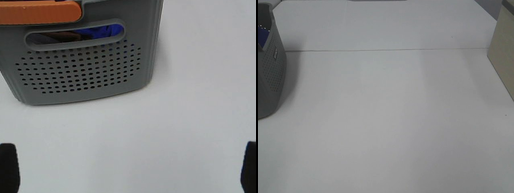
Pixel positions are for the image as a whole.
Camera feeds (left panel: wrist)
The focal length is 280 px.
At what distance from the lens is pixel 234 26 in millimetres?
585

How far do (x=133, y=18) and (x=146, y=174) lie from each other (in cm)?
20.6

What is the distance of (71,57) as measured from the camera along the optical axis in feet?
1.225

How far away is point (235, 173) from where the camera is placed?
38.2cm

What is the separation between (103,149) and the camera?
0.407 metres

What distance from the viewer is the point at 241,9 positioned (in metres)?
0.622

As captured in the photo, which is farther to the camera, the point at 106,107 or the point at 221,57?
the point at 221,57

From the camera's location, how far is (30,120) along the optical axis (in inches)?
17.35

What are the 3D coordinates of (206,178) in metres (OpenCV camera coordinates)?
(0.105, 0.108, 0.379)

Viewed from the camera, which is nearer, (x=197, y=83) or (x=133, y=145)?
(x=133, y=145)

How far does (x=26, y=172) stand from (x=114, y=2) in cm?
25.2

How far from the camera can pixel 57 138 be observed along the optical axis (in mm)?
419

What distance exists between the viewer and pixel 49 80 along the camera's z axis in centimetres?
40.4

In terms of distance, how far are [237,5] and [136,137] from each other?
41.5cm

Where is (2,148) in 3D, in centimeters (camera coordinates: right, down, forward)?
(-4.8, 2.0, 11.0)

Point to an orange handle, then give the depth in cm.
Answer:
(19, 11), 30.0 cm

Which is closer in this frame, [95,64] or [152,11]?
[152,11]

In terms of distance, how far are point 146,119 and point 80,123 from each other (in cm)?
10.2

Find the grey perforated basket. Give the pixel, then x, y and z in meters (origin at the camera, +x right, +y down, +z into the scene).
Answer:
(83, 67), at (-0.062, -0.041, 0.391)
